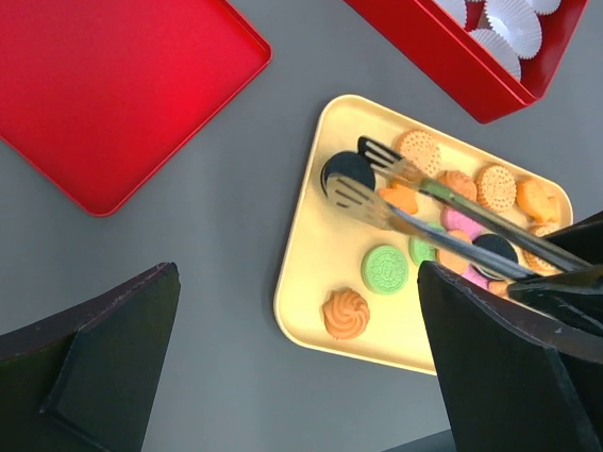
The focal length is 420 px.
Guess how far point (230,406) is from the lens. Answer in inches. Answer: 12.5 inches.
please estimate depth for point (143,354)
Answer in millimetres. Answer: 115 millimetres.
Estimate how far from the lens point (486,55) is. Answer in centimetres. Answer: 36.0 centimetres.
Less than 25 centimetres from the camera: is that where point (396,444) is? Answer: No.
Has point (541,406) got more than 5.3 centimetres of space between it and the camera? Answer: Yes.
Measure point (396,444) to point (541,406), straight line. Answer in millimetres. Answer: 333 millimetres.
